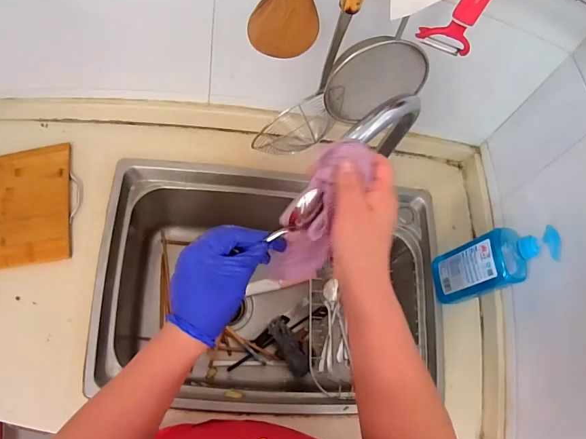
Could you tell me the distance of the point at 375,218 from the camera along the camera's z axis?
1.183ft

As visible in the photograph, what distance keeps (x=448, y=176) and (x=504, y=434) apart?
1.780 ft

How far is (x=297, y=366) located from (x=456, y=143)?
57.9cm

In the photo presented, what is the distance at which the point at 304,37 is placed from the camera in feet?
1.350

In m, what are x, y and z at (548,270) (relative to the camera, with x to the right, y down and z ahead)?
(0.425, 0.077, 0.596)

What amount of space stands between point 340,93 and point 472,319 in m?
0.491

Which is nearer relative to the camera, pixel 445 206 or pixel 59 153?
pixel 59 153

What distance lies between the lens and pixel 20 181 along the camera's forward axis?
26.06 inches

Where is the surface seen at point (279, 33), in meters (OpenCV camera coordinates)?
(-0.012, -0.192, 0.401)

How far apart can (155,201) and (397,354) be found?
1.977 ft

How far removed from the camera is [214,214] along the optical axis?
0.934 metres

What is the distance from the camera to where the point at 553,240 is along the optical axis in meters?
0.530

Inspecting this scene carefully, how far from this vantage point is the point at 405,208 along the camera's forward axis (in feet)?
2.686

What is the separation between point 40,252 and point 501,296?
846 mm

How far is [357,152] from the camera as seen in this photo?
373mm

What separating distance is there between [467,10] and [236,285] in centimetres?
35.2

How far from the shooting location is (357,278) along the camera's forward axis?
0.356 m

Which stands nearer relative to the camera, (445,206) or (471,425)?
(471,425)

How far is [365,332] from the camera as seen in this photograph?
35.8 centimetres

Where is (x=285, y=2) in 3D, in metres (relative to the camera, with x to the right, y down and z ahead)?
(-0.004, -0.209, 0.365)
